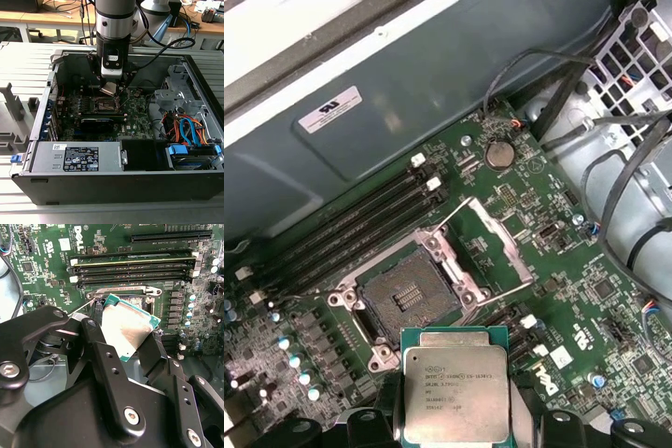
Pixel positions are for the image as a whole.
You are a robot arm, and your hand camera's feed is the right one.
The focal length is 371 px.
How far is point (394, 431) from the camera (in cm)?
11.3
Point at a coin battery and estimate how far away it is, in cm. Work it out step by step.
Position in the image: (500, 155)
Opposite edges: (485, 150), (515, 160)
Size in the image = sqrt((515 - 485)^2 + (160 - 150)^2) = 32 px
Physical size ≈ 2.2 cm
Distance = focal length * physical size / size in the image = 371 * 2.2 / 32 = 25.5 cm
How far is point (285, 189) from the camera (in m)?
0.22
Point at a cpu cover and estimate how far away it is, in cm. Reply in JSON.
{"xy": [507, 244], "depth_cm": 26.8}
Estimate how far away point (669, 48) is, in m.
0.21
